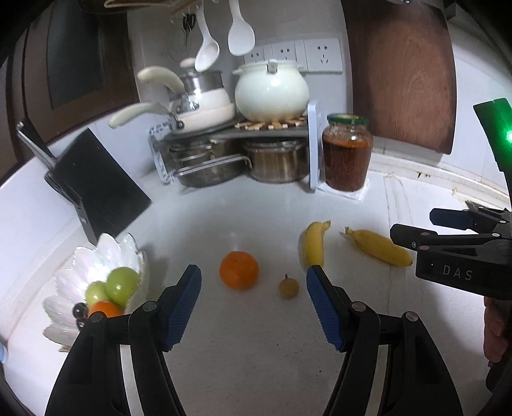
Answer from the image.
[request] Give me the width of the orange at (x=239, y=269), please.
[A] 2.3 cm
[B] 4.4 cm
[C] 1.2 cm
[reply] B
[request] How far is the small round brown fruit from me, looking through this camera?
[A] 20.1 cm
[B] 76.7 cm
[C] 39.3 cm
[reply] A
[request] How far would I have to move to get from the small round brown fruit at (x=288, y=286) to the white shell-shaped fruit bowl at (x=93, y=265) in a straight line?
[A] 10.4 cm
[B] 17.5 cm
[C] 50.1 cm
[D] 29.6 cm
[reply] D
